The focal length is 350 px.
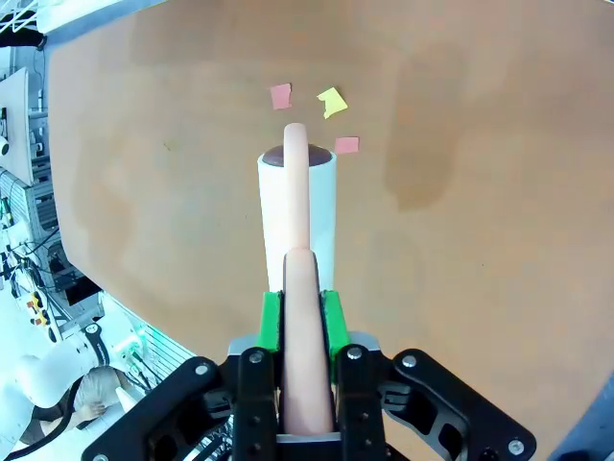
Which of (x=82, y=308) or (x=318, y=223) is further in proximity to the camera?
(x=82, y=308)

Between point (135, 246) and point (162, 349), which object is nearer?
point (135, 246)

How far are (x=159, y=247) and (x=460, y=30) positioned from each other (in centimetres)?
53.6

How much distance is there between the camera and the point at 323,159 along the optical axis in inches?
7.69

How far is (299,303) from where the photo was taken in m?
0.140

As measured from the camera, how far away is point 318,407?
10.0 centimetres

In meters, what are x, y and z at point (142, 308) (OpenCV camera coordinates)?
(-0.345, 0.150, 0.661)

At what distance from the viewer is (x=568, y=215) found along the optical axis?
245 mm

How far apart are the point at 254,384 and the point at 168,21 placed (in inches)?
20.41

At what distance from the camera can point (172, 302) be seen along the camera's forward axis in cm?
58.7

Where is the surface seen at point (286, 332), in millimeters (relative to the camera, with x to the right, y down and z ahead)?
(-8, 36, 128)

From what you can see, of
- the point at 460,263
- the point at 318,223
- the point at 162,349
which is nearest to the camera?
the point at 318,223

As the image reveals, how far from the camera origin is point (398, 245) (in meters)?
0.341

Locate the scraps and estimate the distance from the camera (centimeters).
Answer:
(333, 101), 33.1 centimeters

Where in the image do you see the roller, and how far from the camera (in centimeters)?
(298, 216), 17.8 centimeters

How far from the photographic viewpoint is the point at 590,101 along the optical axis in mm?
205

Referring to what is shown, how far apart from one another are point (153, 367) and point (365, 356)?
1.000 metres

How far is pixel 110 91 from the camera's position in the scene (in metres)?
0.529

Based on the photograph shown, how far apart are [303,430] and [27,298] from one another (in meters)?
2.637
